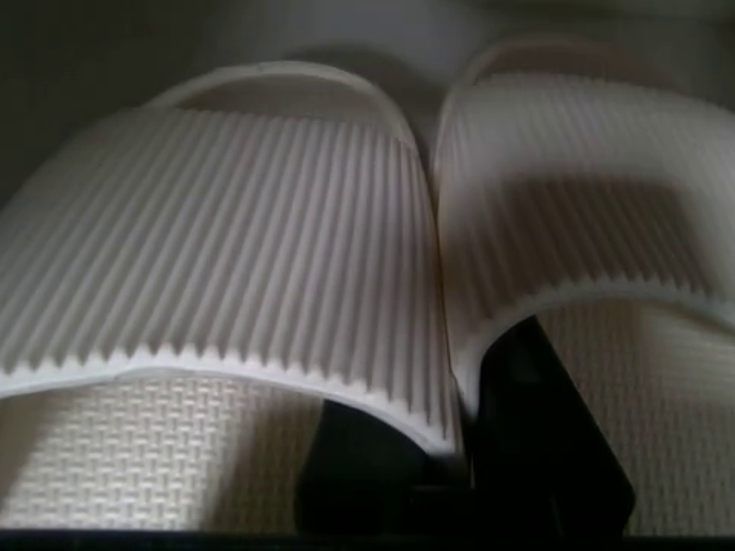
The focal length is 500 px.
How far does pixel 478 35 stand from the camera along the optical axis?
19.2 cm

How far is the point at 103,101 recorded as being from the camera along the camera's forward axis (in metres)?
0.179

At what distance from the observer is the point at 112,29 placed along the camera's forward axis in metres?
0.187

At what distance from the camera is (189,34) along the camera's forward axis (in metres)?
0.190

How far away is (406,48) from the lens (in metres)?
0.190

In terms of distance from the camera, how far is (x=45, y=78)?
18.0 cm

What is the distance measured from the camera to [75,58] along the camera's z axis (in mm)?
184

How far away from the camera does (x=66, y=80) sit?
18.1 centimetres
